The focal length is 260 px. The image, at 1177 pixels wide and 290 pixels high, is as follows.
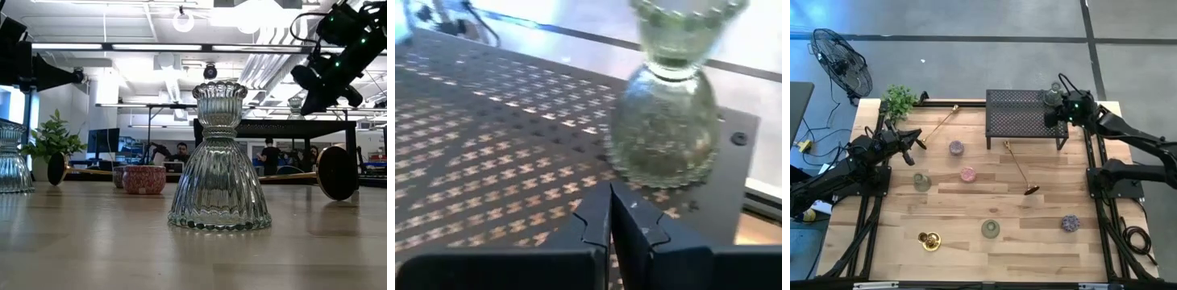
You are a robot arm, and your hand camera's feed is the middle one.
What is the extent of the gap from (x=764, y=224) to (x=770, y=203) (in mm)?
22

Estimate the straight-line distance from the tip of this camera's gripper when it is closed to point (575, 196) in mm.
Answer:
46

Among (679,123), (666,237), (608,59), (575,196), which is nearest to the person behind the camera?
(666,237)

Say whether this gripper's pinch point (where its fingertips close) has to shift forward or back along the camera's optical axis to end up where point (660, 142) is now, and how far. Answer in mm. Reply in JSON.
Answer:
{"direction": "forward", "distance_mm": 23}

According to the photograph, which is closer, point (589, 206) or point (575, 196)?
point (589, 206)

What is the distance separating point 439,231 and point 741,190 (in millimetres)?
168

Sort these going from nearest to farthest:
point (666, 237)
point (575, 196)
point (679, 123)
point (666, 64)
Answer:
1. point (666, 237)
2. point (666, 64)
3. point (679, 123)
4. point (575, 196)

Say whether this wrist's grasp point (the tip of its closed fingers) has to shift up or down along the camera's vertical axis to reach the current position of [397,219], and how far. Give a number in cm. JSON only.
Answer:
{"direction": "down", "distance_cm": 2.5}

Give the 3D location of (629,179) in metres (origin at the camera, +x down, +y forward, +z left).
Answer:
(0.020, 0.150, -0.023)

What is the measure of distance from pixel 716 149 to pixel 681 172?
2.8 cm

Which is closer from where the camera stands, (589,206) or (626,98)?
(589,206)

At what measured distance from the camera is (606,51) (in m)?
1.755

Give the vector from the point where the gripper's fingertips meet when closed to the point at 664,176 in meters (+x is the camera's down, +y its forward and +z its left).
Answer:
(-0.001, 0.033, -0.031)

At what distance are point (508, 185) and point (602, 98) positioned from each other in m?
0.088

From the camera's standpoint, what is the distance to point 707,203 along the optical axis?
140mm

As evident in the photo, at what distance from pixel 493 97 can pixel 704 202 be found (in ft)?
0.537

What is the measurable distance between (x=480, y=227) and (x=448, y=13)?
172.9 centimetres

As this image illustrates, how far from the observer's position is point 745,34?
168.6cm

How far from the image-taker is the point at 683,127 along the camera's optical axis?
0.432 ft

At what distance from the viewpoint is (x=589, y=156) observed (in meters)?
0.164

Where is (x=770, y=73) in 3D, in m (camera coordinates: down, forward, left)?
(-0.408, 1.475, -1.037)

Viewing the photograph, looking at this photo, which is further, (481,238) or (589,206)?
(481,238)

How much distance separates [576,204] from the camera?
0.147 metres

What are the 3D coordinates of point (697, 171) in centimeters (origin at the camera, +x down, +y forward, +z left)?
(1.4, 14.4, -6.0)

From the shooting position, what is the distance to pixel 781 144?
1187mm

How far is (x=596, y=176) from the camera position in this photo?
0.510 ft

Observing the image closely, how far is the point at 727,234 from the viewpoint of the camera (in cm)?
13.0
